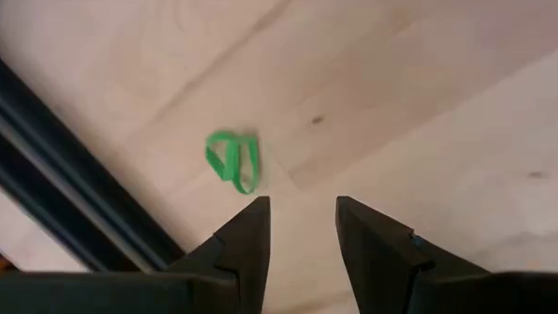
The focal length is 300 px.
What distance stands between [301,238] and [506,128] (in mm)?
135

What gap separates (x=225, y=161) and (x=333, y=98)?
78 mm

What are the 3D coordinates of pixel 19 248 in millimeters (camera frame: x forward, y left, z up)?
(286, 253, -89)

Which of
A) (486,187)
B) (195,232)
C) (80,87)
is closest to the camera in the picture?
(486,187)

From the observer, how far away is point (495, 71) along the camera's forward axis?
5.68 inches

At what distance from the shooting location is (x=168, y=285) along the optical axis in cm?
3.4

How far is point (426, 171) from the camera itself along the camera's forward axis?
0.171 m

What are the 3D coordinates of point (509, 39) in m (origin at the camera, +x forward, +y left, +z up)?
(0.138, -0.105, 0.053)

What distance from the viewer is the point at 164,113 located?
192 mm

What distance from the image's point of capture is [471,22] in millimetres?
138

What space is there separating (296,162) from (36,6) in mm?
184

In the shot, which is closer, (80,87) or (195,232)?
(80,87)

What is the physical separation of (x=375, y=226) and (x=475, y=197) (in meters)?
0.126

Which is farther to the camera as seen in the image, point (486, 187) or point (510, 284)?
point (486, 187)

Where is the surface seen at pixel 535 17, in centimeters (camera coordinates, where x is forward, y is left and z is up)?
(13.3, -11.2, 6.1)

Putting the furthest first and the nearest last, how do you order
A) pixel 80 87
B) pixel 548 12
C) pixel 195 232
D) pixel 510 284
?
pixel 195 232
pixel 80 87
pixel 548 12
pixel 510 284

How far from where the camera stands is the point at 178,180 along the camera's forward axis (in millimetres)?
212

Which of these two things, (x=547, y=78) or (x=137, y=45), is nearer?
(x=547, y=78)

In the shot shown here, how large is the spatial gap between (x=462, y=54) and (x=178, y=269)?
0.154m

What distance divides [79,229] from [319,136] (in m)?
0.200

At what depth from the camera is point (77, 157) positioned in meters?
0.211

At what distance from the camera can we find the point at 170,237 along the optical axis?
237mm

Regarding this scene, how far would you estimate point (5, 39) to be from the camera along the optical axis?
19.5 centimetres
